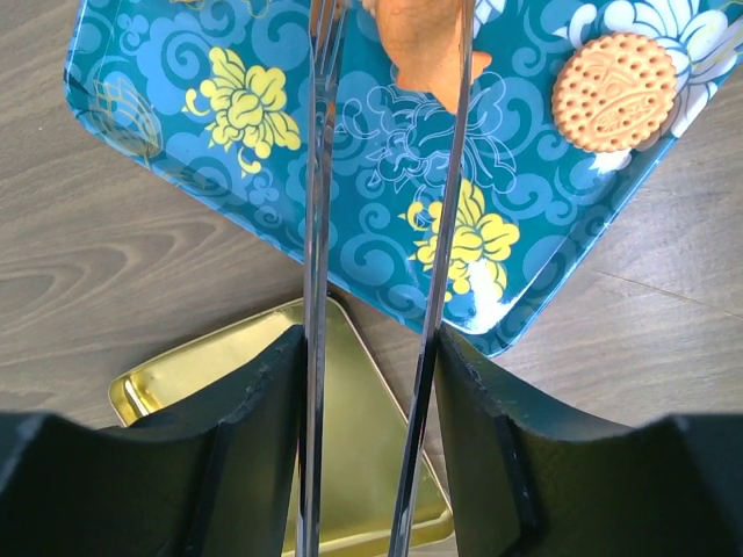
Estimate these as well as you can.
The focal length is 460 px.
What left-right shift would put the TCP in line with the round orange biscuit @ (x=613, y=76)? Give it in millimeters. 100 millimeters right to line up with the round orange biscuit @ (x=613, y=76).
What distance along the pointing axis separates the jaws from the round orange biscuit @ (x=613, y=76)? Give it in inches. Roughly 4.0 inches.
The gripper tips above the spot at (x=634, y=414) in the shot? Yes.
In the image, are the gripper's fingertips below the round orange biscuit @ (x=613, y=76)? Yes.
